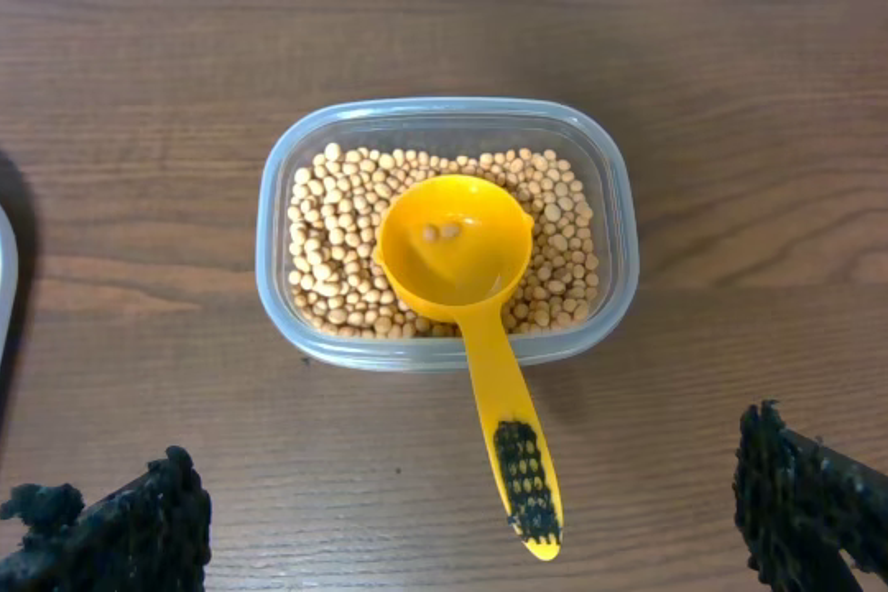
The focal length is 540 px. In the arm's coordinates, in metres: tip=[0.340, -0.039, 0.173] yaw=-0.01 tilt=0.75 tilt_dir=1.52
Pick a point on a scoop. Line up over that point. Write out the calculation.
Scoop: pixel (495, 370)
Going straight down, the gripper lands at: (436, 475)
Offset right in the image ≈ 0.021 m
Offset up in the image ≈ 0.039 m
Image right, in the arm's axes = (cos(yaw), sin(yaw)) = (cos(-0.01), sin(-0.01)) = (1.000, -0.010)
Image up, in the arm's axes = (-sin(yaw), cos(yaw)) = (0.010, 1.000)
Move = offset right * image right + offset up * image up = 0.021 * (1.000, -0.010) + 0.039 * (0.010, 1.000) = (0.021, 0.039) m
Target = tip + move = (0.340, -0.039) + (0.021, 0.039) = (0.361, 0.000) m
Length of the move = sqrt(0.021^2 + 0.039^2) = 0.044 m
Lined up before the move (within 0.02 m)? 0.044 >= 0.02, so no
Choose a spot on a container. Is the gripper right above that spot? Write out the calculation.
Container: pixel (280, 181)
Going straight down, the gripper lands at: (436, 475)
Offset right in the image ≈ -0.072 m
Offset up in the image ≈ 0.122 m
Image right, in the arm's axes = (cos(yaw), sin(yaw)) = (cos(-0.01), sin(-0.01)) = (1.000, -0.010)
Image up, in the arm's axes = (-sin(yaw), cos(yaw)) = (0.010, 1.000)
Move = offset right * image right + offset up * image up = -0.072 * (1.000, -0.010) + 0.122 * (0.010, 1.000) = (-0.071, 0.123) m
Target = tip + move = (0.340, -0.039) + (-0.071, 0.123) = (0.269, 0.084) m
Length of the move = sqrt((-0.071)^2 + 0.123^2) = 0.142 m
Lined up (within 0.02 m)? 0.142 >= 0.02, so no
